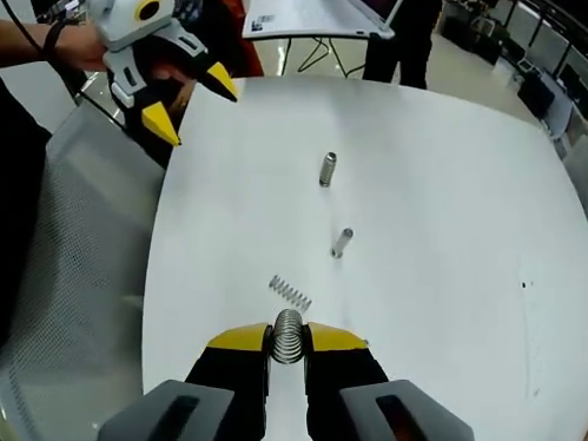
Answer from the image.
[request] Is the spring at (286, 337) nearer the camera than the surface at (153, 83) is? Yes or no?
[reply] yes
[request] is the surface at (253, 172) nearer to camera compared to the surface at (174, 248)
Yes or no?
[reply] no
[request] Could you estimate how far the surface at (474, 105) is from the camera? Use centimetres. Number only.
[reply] 50.6
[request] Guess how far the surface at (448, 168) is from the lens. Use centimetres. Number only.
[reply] 37.8
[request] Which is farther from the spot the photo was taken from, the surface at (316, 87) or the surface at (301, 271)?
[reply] surface at (316, 87)
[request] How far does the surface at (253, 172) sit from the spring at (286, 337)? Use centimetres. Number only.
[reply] 27.1
